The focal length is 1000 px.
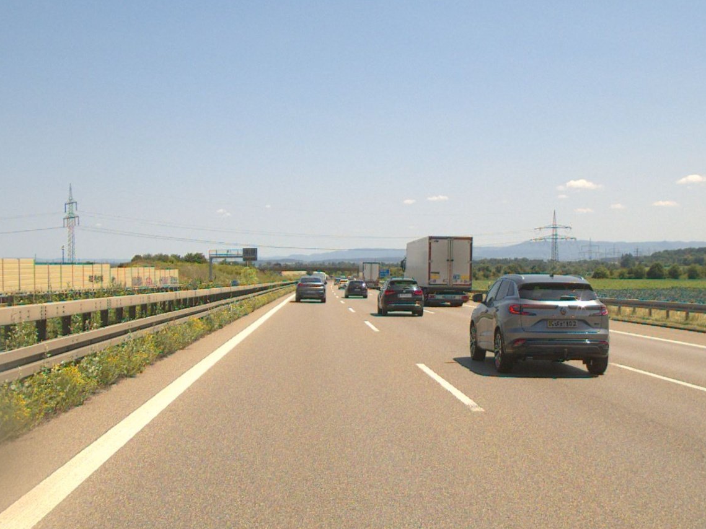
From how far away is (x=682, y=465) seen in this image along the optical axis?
860 centimetres

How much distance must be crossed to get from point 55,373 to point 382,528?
592 cm

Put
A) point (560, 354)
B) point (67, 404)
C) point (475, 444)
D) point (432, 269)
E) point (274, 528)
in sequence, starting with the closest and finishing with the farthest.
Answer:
point (274, 528), point (475, 444), point (67, 404), point (560, 354), point (432, 269)

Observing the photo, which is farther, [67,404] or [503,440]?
[67,404]

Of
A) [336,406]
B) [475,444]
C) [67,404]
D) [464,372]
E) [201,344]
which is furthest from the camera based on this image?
[201,344]

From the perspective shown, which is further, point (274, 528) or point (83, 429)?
point (83, 429)

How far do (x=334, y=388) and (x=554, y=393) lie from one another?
3.14 m

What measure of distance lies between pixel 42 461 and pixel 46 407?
2.24 metres

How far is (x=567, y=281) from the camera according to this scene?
15.1 meters

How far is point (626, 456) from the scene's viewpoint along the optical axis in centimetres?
895

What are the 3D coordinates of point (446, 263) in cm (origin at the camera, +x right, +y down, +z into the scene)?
(538, -5, 5787)

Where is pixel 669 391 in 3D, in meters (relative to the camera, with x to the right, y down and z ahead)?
(4.50, 1.72, 14.27)

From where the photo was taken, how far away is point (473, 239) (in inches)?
2272

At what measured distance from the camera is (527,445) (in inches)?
376

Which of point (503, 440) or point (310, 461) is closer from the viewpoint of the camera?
point (310, 461)

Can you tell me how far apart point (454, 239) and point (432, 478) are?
50.4 meters

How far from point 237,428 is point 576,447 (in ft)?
11.1

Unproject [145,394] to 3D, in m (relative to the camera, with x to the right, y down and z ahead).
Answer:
(-2.70, 1.62, 13.00)

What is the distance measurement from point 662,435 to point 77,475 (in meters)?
5.80

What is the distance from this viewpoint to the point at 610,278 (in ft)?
50.9

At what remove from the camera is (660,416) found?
1160 centimetres

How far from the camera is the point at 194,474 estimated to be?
7867 millimetres

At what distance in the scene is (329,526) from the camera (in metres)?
6.25
